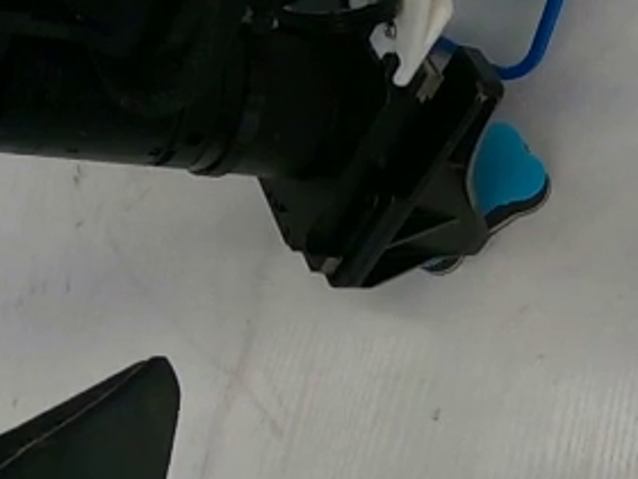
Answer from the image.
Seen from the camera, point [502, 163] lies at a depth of 0.386m.
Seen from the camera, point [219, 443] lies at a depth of 0.428m.
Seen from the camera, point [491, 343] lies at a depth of 0.386m.
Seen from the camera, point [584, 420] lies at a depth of 0.360m.
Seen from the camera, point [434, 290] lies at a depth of 0.404m.
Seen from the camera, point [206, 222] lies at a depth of 0.465m.
